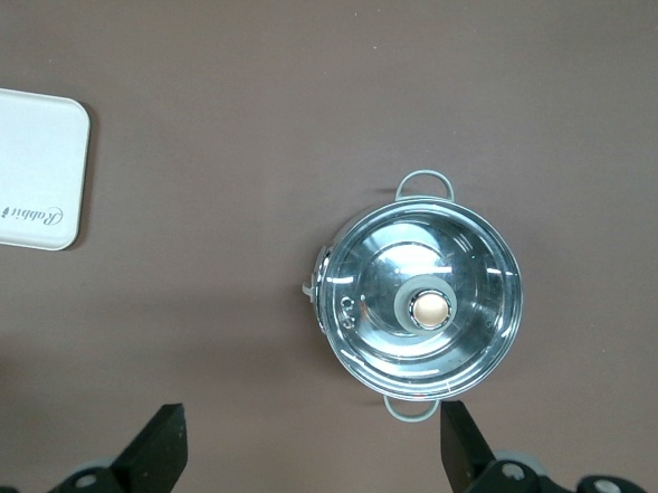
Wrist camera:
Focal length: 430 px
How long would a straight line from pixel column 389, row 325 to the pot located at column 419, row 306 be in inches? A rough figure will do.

~5 inches

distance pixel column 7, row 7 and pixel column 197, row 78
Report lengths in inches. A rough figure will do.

Best guess: 11 inches.

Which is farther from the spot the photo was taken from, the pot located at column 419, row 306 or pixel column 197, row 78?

It would be pixel column 197, row 78.

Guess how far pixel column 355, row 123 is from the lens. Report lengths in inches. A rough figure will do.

That's 25 inches.

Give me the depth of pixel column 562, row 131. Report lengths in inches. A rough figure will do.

About 24 inches from the camera.

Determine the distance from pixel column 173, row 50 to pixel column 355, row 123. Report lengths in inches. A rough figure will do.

About 11 inches, straight-line.

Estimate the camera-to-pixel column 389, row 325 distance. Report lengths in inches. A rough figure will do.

The camera is 23 inches from pixel column 389, row 325.

